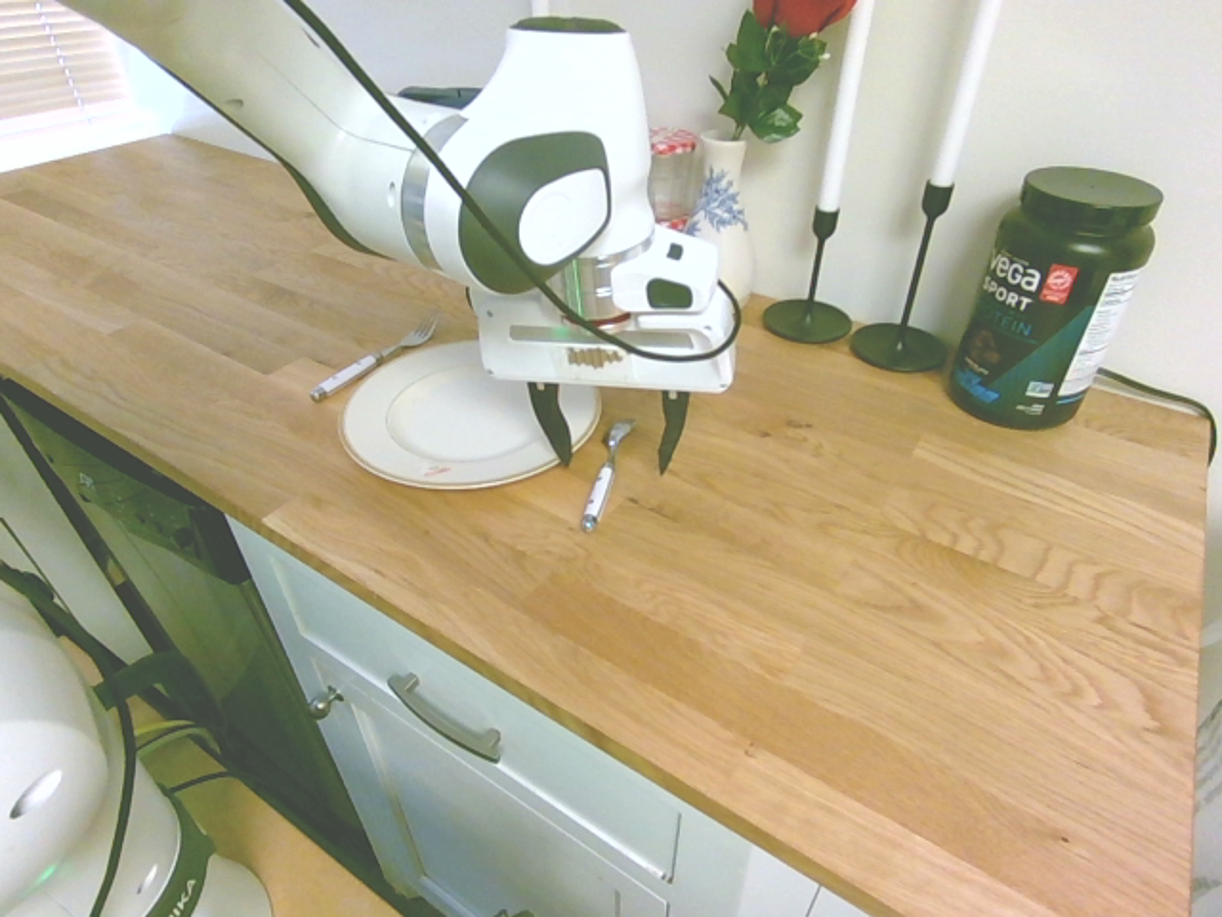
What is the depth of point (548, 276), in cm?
42.3
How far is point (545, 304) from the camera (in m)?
0.545
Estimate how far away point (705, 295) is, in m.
0.496
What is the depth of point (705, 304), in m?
0.499
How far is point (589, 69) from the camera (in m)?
0.410
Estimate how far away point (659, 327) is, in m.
0.538
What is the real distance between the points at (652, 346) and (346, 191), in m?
0.229
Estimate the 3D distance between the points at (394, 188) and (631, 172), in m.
0.143
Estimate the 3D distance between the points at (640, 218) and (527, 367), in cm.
15.7
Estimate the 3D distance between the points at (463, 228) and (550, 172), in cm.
5.4
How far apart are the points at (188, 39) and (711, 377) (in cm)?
36.6
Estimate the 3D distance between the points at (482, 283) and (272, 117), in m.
0.135
